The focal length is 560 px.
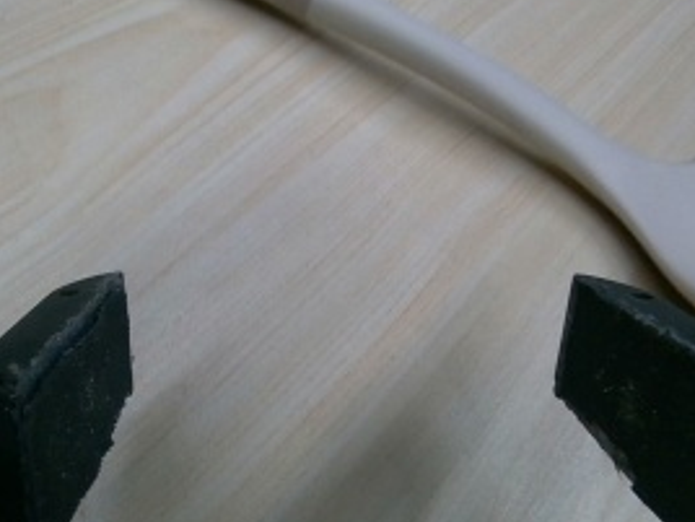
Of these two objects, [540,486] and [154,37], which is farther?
[154,37]

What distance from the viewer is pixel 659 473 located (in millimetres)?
78

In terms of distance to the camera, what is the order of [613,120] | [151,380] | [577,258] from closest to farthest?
[151,380], [577,258], [613,120]

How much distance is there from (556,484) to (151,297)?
0.098 metres

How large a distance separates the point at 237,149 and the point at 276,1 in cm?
5.3

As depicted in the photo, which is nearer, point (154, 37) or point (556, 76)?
point (154, 37)

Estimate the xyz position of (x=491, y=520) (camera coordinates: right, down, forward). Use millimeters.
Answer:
(29, 53, 118)

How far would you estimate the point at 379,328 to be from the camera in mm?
133

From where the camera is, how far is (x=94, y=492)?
0.104m

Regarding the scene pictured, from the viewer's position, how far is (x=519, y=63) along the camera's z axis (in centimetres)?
18.9

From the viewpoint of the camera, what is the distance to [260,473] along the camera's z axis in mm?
113

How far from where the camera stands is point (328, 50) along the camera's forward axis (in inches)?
6.91

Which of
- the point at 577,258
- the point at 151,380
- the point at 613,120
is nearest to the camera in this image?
the point at 151,380

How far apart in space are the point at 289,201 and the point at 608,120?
0.108 m

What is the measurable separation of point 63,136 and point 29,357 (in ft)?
0.316

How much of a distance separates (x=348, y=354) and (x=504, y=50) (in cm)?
12.1

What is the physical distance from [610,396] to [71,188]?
0.124 m

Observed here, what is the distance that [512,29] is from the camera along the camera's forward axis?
19.7 cm

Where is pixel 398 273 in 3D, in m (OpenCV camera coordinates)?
(0.012, 0.003, 0.142)

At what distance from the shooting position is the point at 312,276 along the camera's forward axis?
0.136 metres

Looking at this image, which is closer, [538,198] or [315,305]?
[315,305]

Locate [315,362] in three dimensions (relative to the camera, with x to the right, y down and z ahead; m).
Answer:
(-0.008, 0.023, 0.126)

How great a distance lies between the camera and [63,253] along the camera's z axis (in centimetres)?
12.6
